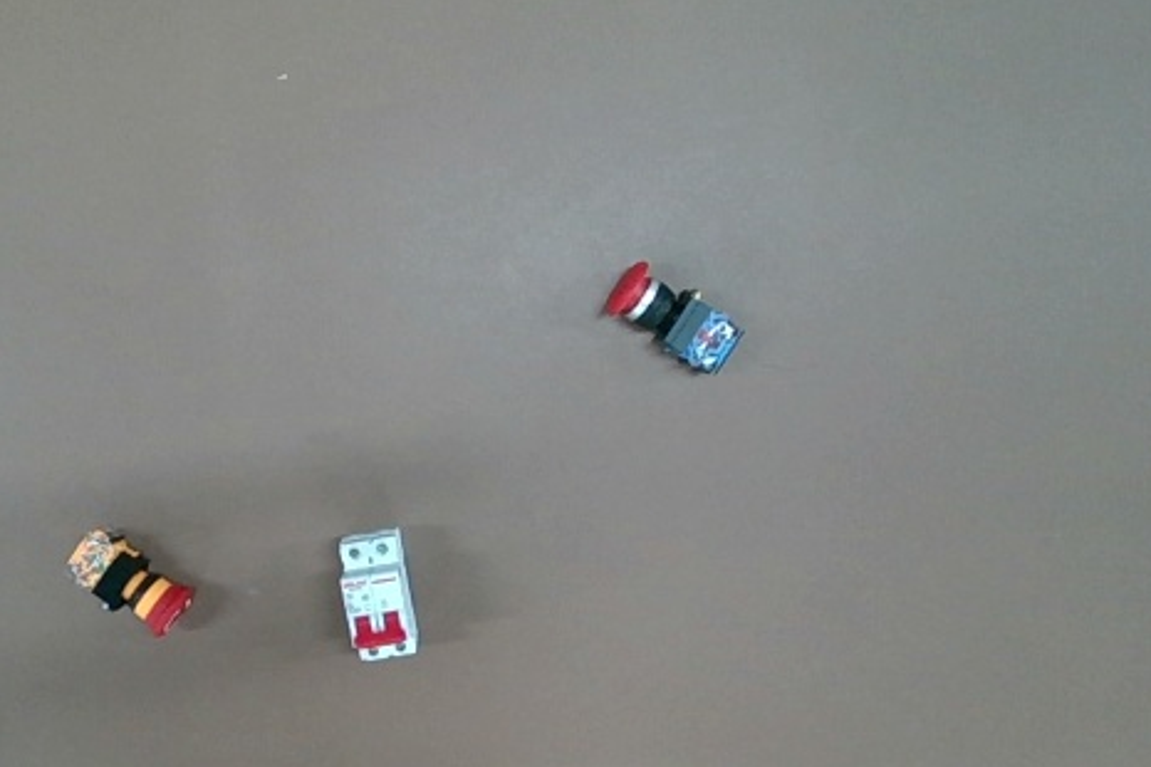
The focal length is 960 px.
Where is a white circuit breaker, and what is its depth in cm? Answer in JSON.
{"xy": [384, 632], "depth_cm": 57.5}
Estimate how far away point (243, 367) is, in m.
0.618
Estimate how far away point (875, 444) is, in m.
0.619
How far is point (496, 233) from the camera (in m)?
0.601
